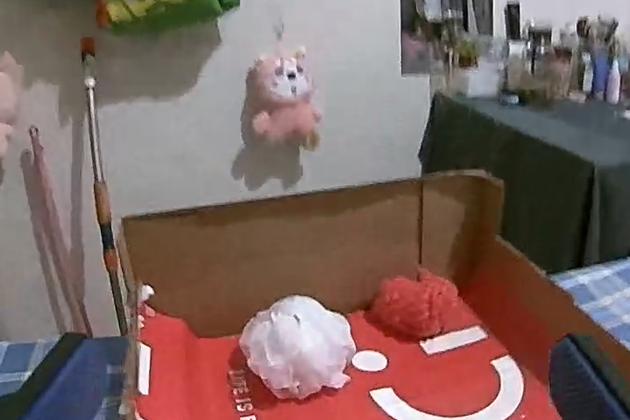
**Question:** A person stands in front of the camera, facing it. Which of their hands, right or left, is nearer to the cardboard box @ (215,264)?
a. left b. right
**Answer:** b

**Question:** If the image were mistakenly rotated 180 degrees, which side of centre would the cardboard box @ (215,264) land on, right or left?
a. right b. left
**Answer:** a

